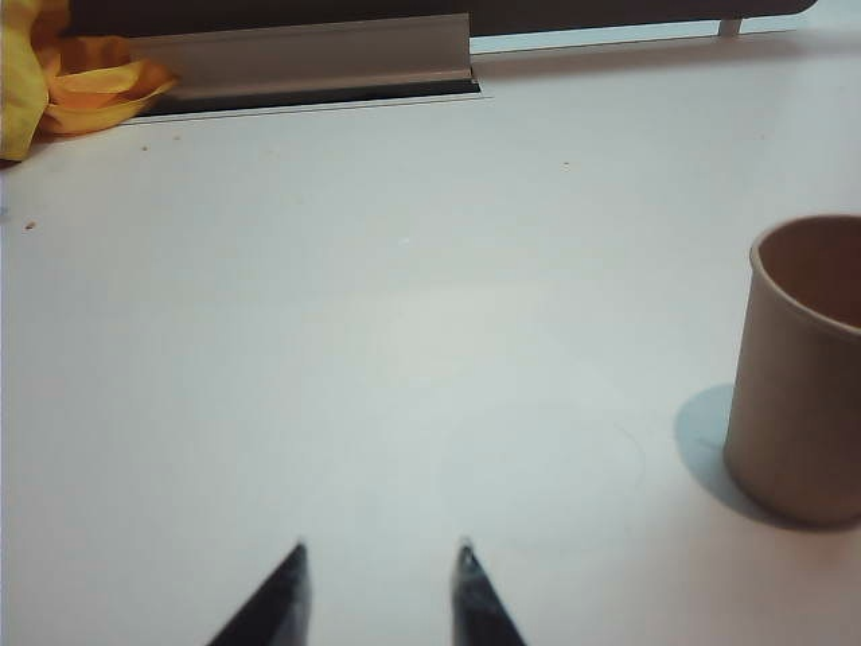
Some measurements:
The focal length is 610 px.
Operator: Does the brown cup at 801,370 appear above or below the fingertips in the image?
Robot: above
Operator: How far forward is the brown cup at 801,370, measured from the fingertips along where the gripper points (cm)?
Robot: 9.4cm
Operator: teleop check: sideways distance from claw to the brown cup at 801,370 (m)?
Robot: right 0.118m
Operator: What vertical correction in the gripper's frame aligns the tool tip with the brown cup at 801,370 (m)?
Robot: down 0.024m
